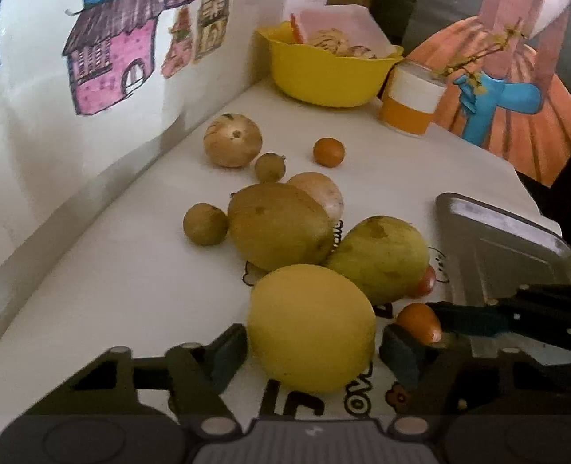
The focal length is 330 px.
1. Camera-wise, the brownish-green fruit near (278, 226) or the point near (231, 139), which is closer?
the brownish-green fruit
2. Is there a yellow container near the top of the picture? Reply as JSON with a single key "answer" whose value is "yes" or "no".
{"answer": "yes"}
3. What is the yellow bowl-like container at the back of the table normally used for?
Holding things
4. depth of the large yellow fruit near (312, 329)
0.12 m
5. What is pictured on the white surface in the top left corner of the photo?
A purple house
